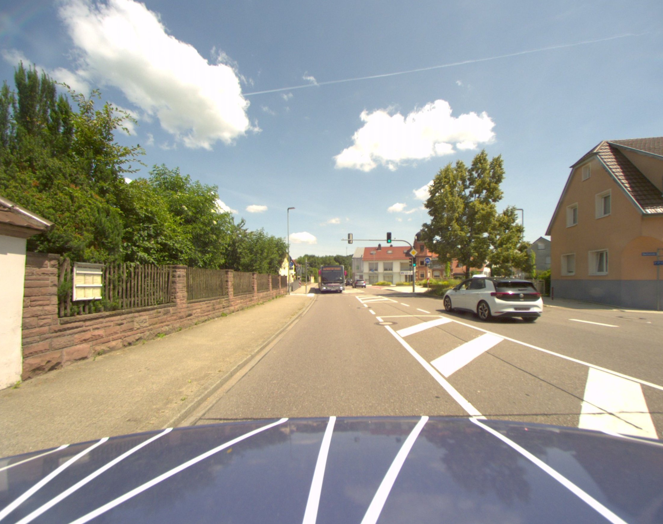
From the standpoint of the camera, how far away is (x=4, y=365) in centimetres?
361

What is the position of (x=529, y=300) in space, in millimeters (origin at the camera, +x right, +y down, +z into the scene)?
(5811, 1158, 7870)

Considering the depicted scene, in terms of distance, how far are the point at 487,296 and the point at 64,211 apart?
11.0 metres

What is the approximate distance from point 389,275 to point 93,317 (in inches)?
2446

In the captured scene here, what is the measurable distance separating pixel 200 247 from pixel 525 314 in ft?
34.8

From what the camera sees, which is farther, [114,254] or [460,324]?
[460,324]

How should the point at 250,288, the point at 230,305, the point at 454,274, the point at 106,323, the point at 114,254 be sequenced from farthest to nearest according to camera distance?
1. the point at 454,274
2. the point at 250,288
3. the point at 230,305
4. the point at 114,254
5. the point at 106,323

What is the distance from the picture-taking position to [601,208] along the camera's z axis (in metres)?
16.0

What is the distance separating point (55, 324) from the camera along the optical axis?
14.6 feet

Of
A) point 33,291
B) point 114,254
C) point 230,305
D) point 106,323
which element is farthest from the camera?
point 230,305

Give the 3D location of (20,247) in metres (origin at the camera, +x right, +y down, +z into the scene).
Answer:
(-4.30, -0.19, 3.83)

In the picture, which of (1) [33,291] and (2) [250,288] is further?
(2) [250,288]

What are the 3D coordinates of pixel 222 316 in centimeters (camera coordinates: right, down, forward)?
(-415, 211, 1035)

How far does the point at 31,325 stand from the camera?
3.99m

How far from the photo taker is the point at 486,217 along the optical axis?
1814 cm

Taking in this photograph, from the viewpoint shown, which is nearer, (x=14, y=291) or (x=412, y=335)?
(x=14, y=291)

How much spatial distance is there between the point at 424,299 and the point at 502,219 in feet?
24.5

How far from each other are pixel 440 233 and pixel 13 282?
82.2 feet

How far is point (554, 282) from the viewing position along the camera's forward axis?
65.5 ft

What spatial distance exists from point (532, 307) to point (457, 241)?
507 inches

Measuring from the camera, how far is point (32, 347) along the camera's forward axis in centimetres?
398

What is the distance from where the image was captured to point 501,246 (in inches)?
772

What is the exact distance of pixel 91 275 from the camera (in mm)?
5118
